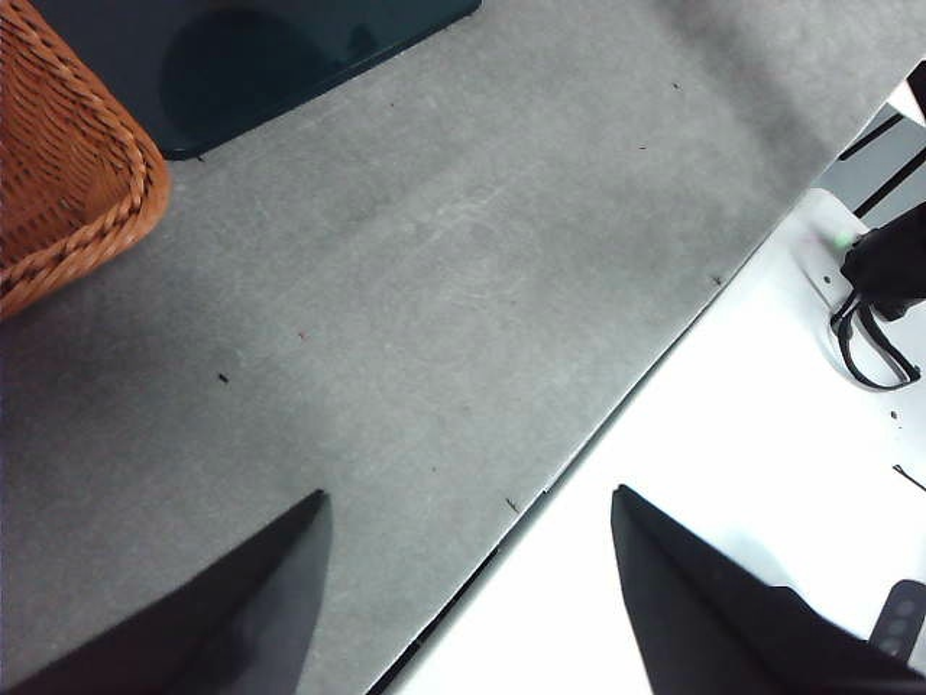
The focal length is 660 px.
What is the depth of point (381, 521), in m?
0.320
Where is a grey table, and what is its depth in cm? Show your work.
Location: (434, 290)
Opposite edges: (241, 137), (583, 442)
Size in the image = √((583 − 241)² + (442 − 137)²) = 458 px
Actual size ≈ 25.5 cm
Depth = focal length × actual size ÷ size in the image = 660 × 25.5 ÷ 458 = 36.7 cm
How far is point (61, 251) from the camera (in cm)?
25.0
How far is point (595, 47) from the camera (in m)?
0.485
